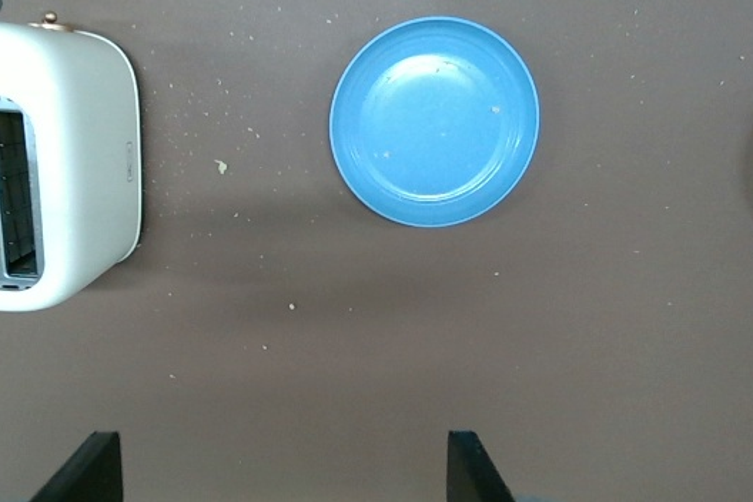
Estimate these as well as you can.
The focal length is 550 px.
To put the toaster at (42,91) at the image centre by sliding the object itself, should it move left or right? right
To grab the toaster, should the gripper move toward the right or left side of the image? left
